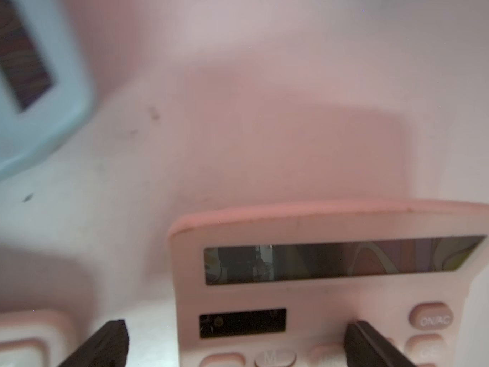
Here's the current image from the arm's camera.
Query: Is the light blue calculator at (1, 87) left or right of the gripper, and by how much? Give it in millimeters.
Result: Left by 74 mm.
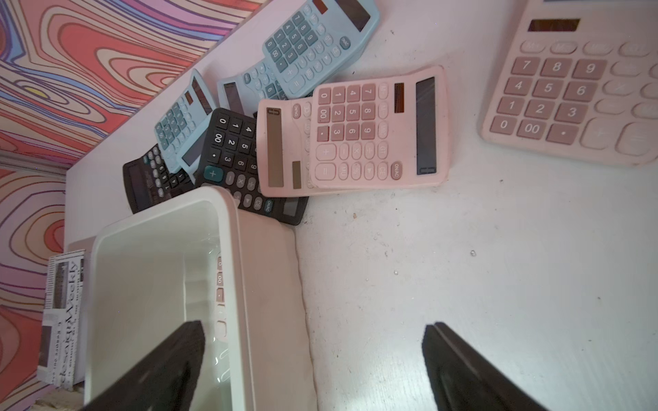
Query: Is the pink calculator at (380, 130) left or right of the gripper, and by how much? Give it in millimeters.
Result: Right by 67 mm.
